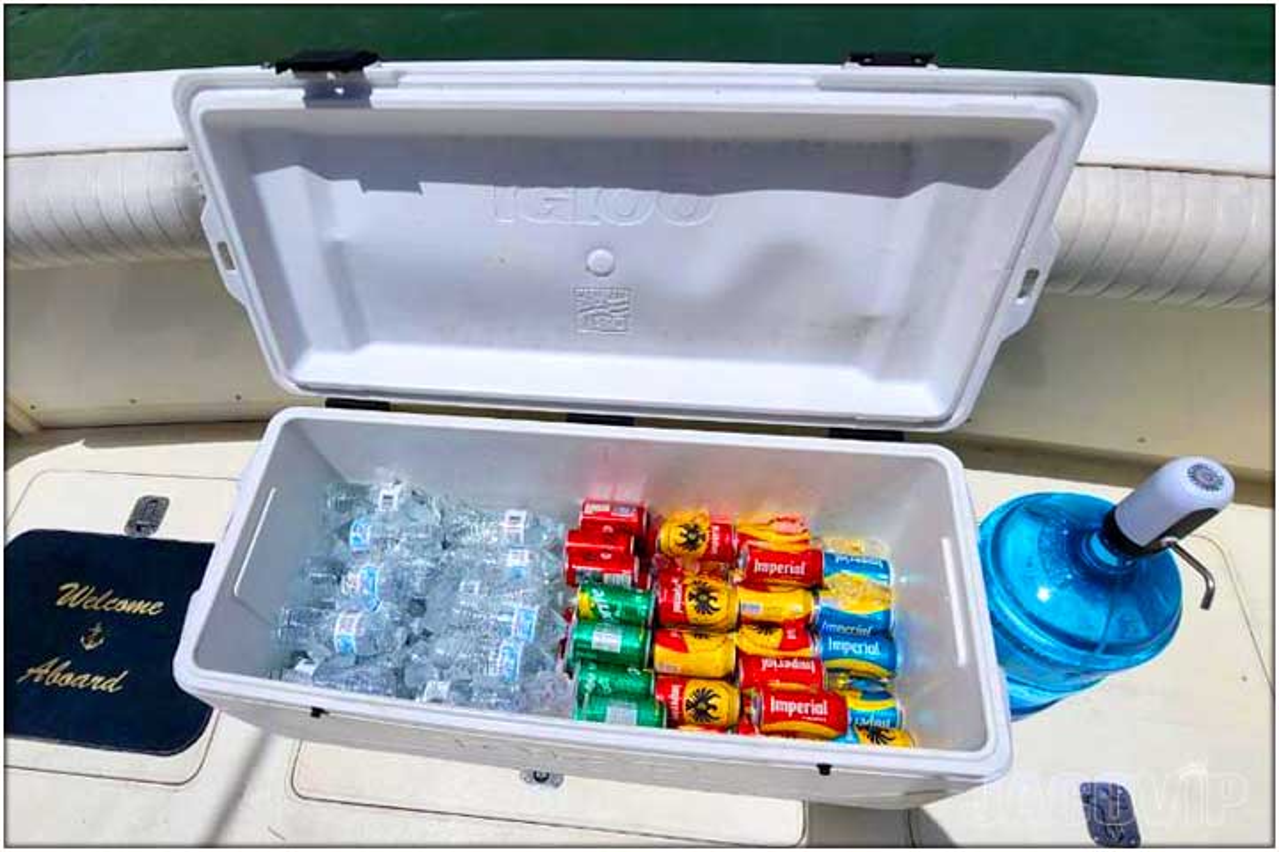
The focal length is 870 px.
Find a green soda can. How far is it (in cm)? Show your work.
Position in the image: (622, 710)
Endpoints: (574, 710), (665, 714)
Size in the image = sqrt((665 - 574)**2 + (714 - 710)**2) = 91 px
Actual size ~ 11.3 cm
Distance from the camera = focal length * actual size / size in the image = 870 * 11.3 / 91 = 108.0 cm
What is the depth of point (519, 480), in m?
1.30
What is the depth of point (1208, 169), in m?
1.08
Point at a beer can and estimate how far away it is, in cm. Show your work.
Position in the image: (800, 714)
Endpoints: (752, 707), (846, 719)
Size in the image = sqrt((846 - 752)**2 + (719 - 707)**2) = 95 px
Actual size ~ 11.6 cm
Distance from the camera = focal length * actual size / size in the image = 870 * 11.6 / 95 = 106.2 cm
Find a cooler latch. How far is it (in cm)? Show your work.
Position in the image: (325, 63)
Endpoints: (267, 64), (381, 59)
Size in the image = sqrt((381 - 267)**2 + (64 - 59)**2) = 114 px
Actual size ~ 12.0 cm
Distance from the camera = focal length * actual size / size in the image = 870 * 12.0 / 114 = 91.6 cm
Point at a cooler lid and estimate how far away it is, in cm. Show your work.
Position in the image: (638, 233)
Endpoints: (205, 226), (1050, 240)
Size in the image = sqrt((1050 - 205)**2 + (240 - 226)**2) = 845 px
Actual size ~ 99.9 cm
Distance from the camera = focal length * actual size / size in the image = 870 * 99.9 / 845 = 102.9 cm
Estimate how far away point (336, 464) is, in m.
1.30
